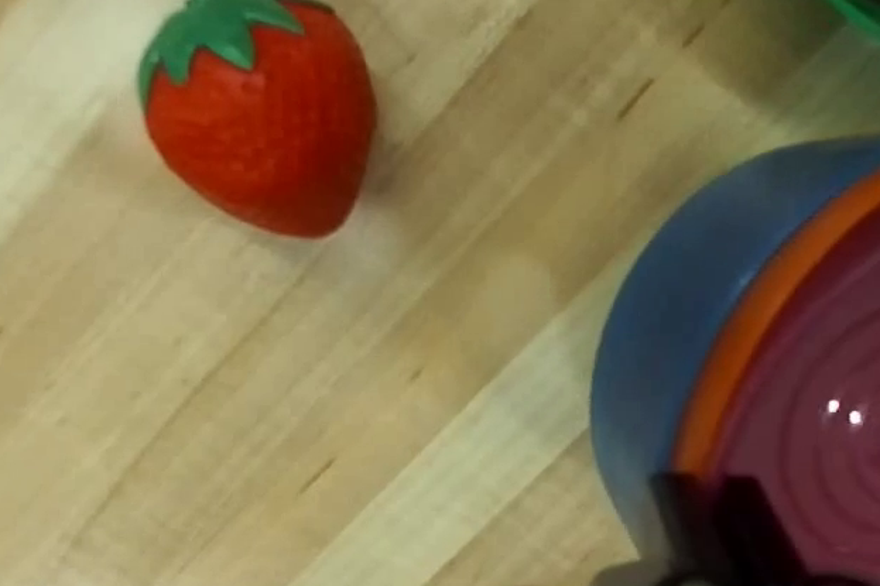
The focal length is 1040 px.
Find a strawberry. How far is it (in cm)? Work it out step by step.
Location: (257, 86)
Edges: (138, 81), (374, 133)
Span in pixels = √((374 - 138)² + (133 - 81)²) = 242 px
Actual span ≈ 4.5 cm
Distance from the camera = focal length · actual span / span in pixels = 1040 · 4.5 / 242 = 19.3 cm
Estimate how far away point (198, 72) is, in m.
0.189
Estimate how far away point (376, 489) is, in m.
0.267
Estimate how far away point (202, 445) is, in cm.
26.0
